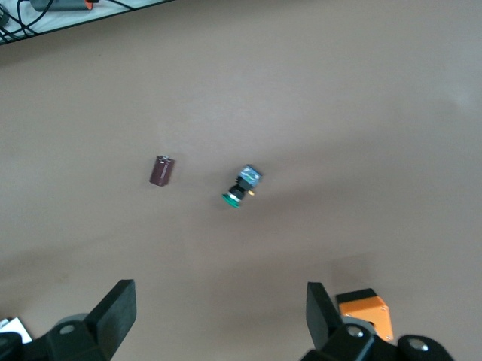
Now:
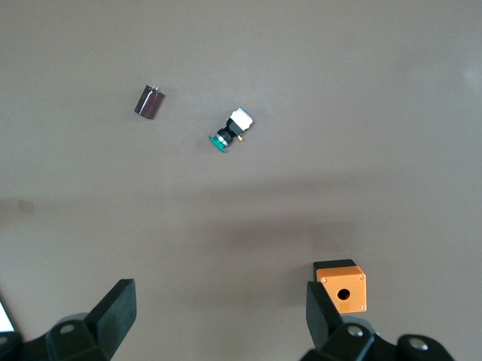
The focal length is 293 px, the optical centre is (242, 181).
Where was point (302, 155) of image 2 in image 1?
[311, 199]
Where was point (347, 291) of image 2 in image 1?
[371, 323]
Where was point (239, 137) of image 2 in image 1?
[249, 192]
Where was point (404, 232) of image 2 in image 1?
[418, 257]
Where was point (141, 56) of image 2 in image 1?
[148, 129]
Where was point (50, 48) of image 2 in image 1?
[64, 133]
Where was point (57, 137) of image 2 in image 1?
[81, 212]
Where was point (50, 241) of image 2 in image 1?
[87, 307]
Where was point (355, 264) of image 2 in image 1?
[375, 294]
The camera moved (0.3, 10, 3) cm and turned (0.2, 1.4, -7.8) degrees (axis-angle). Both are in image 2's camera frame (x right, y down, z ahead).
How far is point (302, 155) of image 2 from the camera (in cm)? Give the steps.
Same point in image 1: (311, 199)
Lens distortion: small
Without the rotation = (311, 199) rotated by (-0.2, -1.4, 7.8) degrees = (300, 209)
Shift in y = 209 - 155 = 54 px
Pixels from centre = 209 - 181 = 28 px
Depth = (focal length × move down - pixels from centre × move ahead) / shift = (293 × 10 - 28 × 3) / 54 = (2930 - 84) / 54 = 2846 / 54 = 52.7 cm
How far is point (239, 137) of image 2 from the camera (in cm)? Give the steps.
Same point in image 1: (249, 192)
Lens distortion: small
Without the rotation = (249, 192) rotated by (-0.2, -1.4, 7.8) degrees = (240, 193)
Shift in y = 193 - 137 = 56 px
Pixels from centre = 193 - 181 = 12 px
Depth = (focal length × move down - pixels from centre × move ahead) / shift = (293 × 10 - 12 × 3) / 56 = (2930 - 36) / 56 = 2894 / 56 = 51.7 cm
